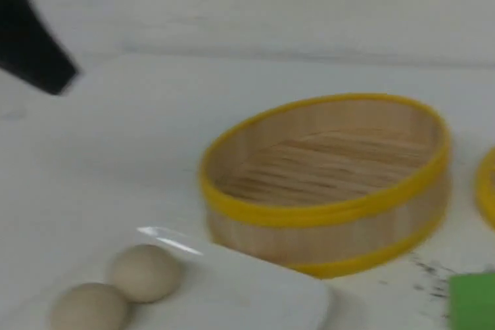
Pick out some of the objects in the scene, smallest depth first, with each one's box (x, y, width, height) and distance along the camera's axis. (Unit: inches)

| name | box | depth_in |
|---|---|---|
| beige dough ball | [108, 245, 75, 58] | 17.5 |
| round bamboo steamer basket | [199, 93, 252, 185] | 20.8 |

